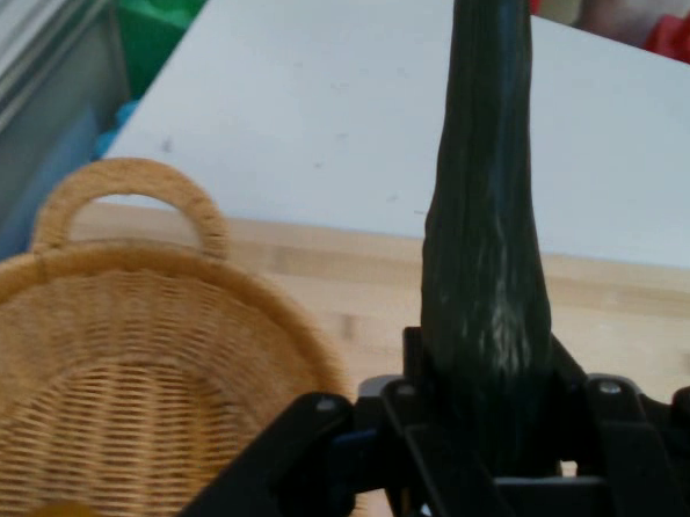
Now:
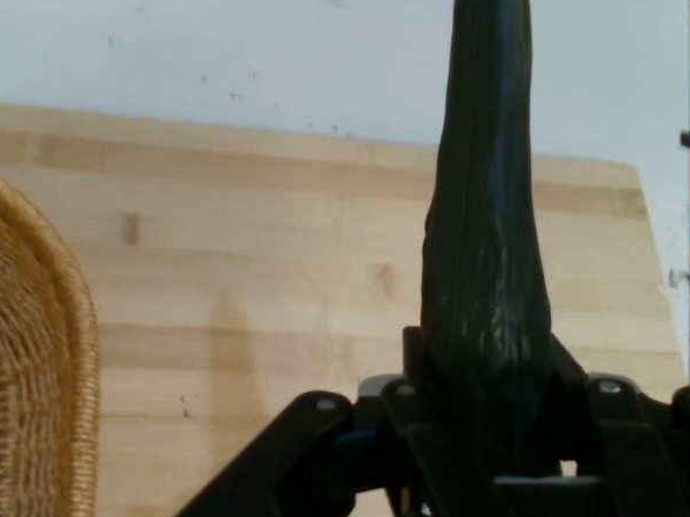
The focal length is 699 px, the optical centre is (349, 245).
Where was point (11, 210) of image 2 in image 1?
[285, 312]
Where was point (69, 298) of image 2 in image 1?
[335, 386]
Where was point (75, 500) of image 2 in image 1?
out of view
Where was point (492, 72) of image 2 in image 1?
moved
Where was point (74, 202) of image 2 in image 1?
[302, 303]
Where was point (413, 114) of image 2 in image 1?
[572, 233]
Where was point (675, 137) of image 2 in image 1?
out of view
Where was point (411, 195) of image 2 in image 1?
[577, 306]
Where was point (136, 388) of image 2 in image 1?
hidden
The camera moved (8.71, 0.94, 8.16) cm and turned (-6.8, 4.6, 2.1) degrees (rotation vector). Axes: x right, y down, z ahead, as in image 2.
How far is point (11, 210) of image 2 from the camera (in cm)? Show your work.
Same point in image 1: (285, 312)
Lens distortion: small
Without the rotation = (285, 312) rotated by (6.8, -4.6, -2.1) degrees = (229, 232)
Parallax in x = 229 − 11 = 218 px
Pixels from centre = 229 − 349 = -120 px
Depth = (focal length × move right − pixels from centre × move ahead) ÷ parallax = (699 × 8.71 − (-120) × 8.16) ÷ 218 = (6088.29 − (-979.2)) ÷ 218 = 7067.49 ÷ 218 = 32.4 cm
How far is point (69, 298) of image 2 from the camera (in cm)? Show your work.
Same point in image 1: (335, 386)
Lens distortion: small
Without the rotation = (335, 386) rotated by (6.8, -4.6, -2.1) degrees = (283, 303)
Parallax in x = 283 − 69 = 214 px
Pixels from centre = 283 − 349 = -66 px
Depth = (focal length × move right − pixels from centre × move ahead) ÷ parallax = (699 × 8.71 − (-66) × 8.16) ÷ 214 = (6088.29 − (-538.56)) ÷ 214 = 6626.85 ÷ 214 = 31.0 cm
